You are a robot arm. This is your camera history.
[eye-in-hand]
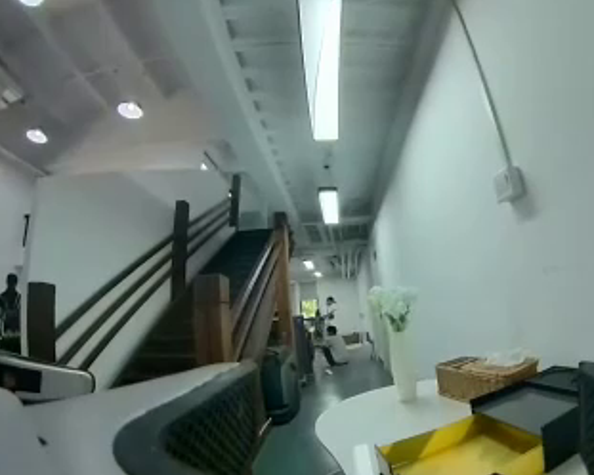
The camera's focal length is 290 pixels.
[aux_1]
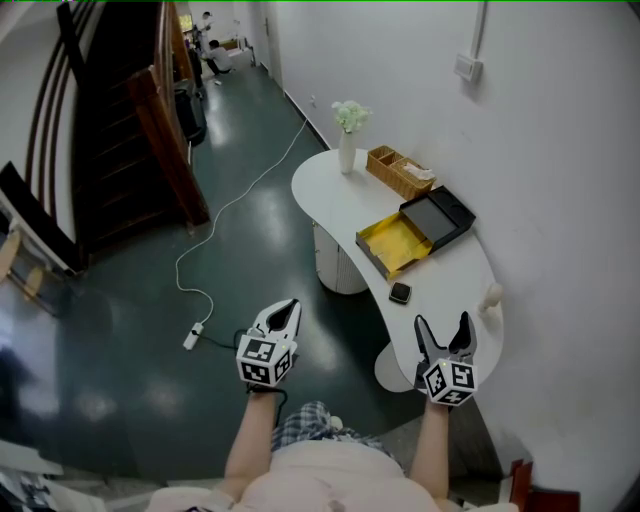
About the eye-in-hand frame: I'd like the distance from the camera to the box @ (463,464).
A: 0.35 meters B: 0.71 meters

A

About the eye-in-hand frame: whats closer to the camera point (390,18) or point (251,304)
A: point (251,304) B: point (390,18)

B

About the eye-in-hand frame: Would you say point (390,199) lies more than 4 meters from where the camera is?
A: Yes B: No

B

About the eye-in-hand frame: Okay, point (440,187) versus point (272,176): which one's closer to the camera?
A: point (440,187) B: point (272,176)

A

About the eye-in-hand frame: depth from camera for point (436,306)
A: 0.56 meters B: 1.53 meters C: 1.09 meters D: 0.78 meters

B

